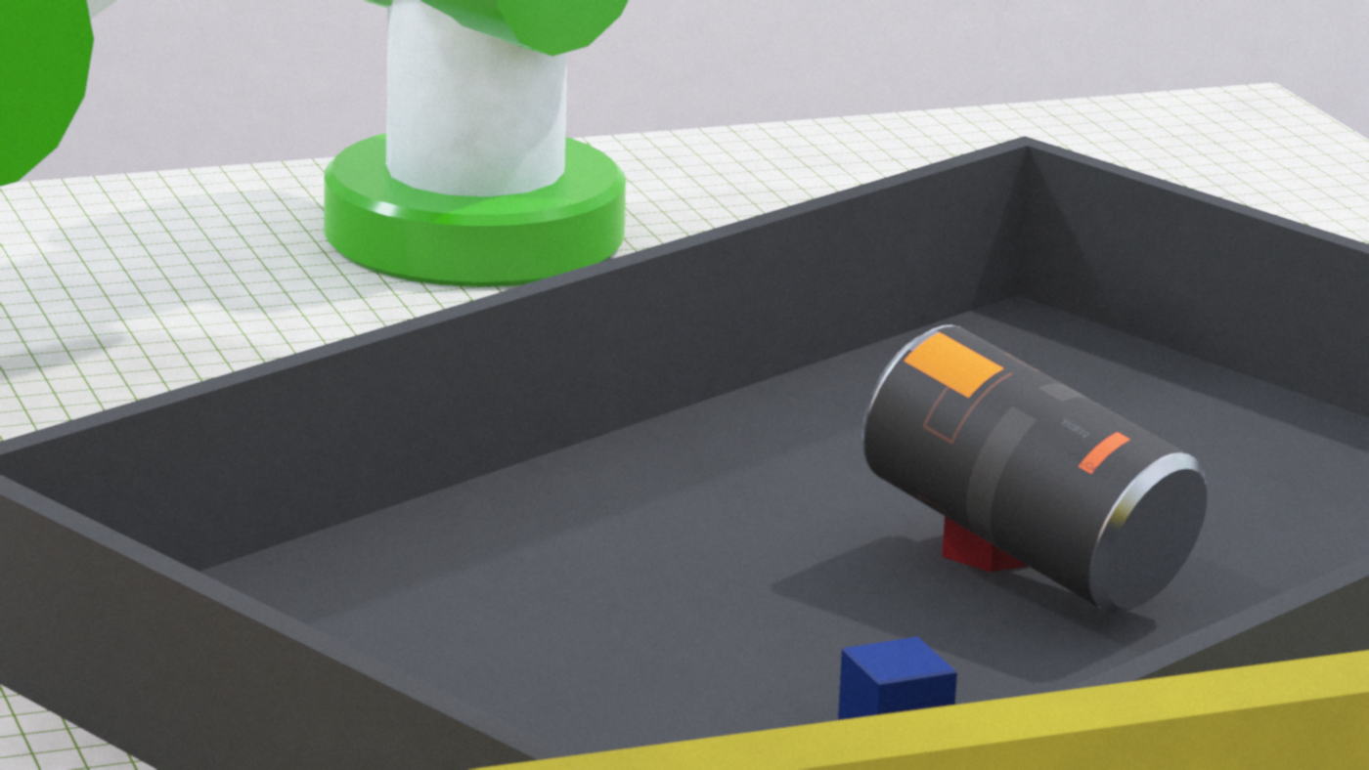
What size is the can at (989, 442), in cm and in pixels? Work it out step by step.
Actual size ≈ 13.4 cm
Endpoints: (878, 379), (1187, 556)
Size in the image = √((1187 - 878)² + (556 - 379)²) = 356 px
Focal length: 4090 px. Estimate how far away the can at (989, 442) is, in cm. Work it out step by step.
Distance from the camera = focal length × actual size / size in the image = 4090 × 13.4 / 356 = 153.9 cm
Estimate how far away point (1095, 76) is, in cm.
450.6
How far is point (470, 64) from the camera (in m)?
1.856
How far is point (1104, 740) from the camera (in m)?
0.916
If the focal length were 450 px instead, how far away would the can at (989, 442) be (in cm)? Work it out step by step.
Distance from the camera = focal length × actual size / size in the image = 450 × 13.4 / 356 = 16.9 cm
